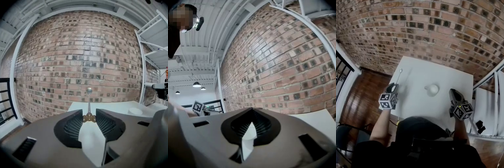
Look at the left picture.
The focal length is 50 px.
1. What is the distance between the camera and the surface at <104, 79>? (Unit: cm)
48.4 cm.
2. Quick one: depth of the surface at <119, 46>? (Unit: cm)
43.6 cm.
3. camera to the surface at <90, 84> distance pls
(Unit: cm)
49.7 cm.
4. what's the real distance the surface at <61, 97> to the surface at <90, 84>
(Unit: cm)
33.5 cm.
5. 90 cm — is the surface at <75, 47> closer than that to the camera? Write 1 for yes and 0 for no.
1
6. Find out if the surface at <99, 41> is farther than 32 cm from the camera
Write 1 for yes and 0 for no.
1
